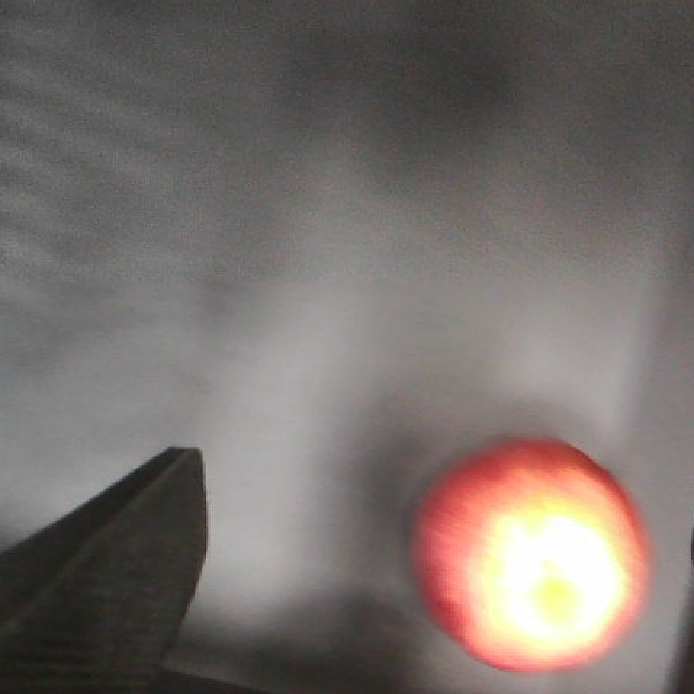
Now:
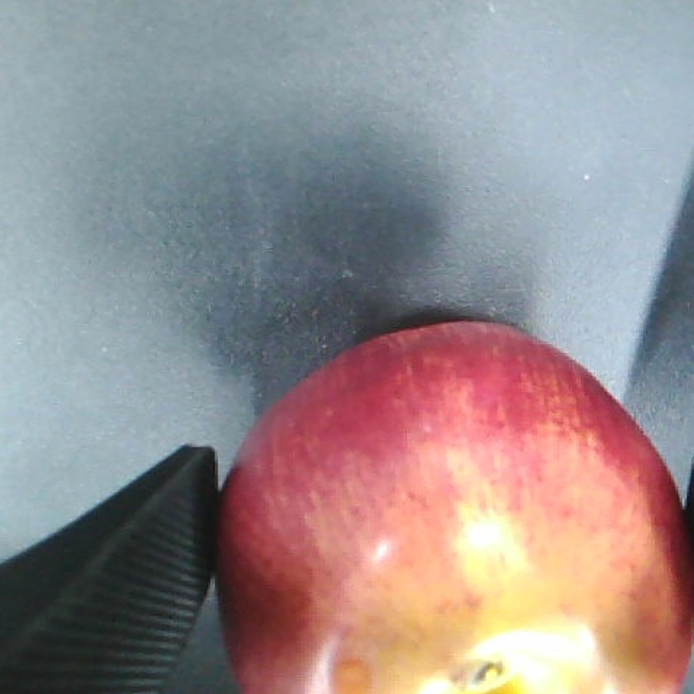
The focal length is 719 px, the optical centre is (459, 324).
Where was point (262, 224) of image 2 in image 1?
[414, 398]
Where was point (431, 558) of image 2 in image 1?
[495, 521]
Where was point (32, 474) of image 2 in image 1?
[285, 525]
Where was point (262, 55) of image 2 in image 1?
[422, 322]
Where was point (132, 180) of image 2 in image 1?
[357, 376]
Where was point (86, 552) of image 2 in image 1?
on the gripper
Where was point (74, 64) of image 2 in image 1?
[341, 325]
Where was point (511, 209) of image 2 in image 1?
[536, 395]
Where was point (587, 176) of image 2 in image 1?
[574, 380]
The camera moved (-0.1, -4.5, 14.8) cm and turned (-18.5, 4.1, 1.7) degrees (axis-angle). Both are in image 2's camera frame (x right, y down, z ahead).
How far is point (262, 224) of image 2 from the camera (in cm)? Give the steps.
Match in image 1: (414, 398)
Lens distortion: small
Without the rotation = (414, 398) rotated by (18.5, -4.1, -1.7) degrees = (359, 165)
Shift in x = 359 − 262 = 97 px
Pixels from centre = 359 − 459 = -100 px
Depth = (focal length × move right − pixels from centre × move ahead) ÷ shift = (719 × (-0.1) − (-100) × 14.8) ÷ 97 = (-71.9 − (-1480)) ÷ 97 = 1408.1 ÷ 97 = 14.5 cm
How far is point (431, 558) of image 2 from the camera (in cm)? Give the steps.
Match in image 1: (495, 521)
Lens distortion: small
Without the rotation = (495, 521) rotated by (18.5, -4.1, -1.7) degrees = (445, 284)
Shift in y = 284 − 558 = -274 px
Pixels from centre = 284 − 324 = -40 px
Depth = (focal length × move down − pixels from centre × move ahead) ÷ shift = (719 × (-4.5) − (-40) × 14.8) ÷ (-274) = (-3235.5 − (-592)) ÷ (-274) = -2643.5 ÷ (-274) = 9.6 cm
